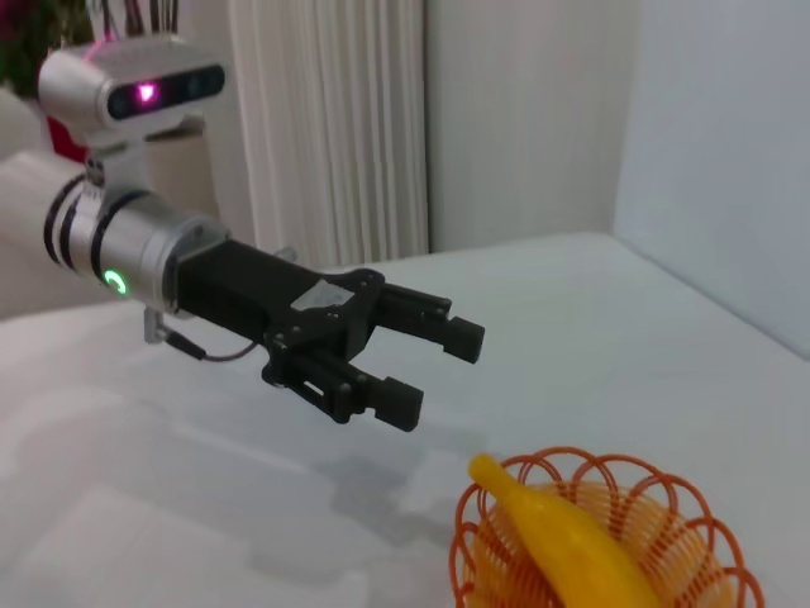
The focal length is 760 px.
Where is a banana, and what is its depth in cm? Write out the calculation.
Pixel: (570, 540)
Edges: (533, 558), (590, 516)
Size in the image = √((590 − 533)² + (558 − 516)²) = 71 px
True size ≈ 3.3 cm
Distance from the camera = focal length × true size ÷ size in the image = 760 × 3.3 ÷ 71 = 35.3 cm
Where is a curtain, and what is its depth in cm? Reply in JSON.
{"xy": [330, 127], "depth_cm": 142.4}
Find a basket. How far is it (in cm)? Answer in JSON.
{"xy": [690, 488], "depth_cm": 36.1}
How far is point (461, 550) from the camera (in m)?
0.347
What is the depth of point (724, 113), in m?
0.611
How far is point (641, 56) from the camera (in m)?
0.713
